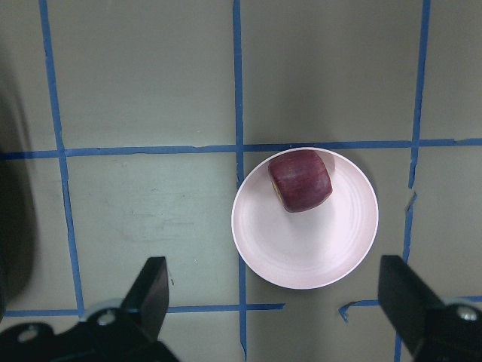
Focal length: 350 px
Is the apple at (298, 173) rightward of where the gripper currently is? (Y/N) Y.
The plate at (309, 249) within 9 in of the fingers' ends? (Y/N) N.
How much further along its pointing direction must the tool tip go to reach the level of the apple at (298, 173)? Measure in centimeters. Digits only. 25.5
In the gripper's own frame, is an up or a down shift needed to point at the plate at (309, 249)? down
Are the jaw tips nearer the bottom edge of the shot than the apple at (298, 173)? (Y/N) Y.
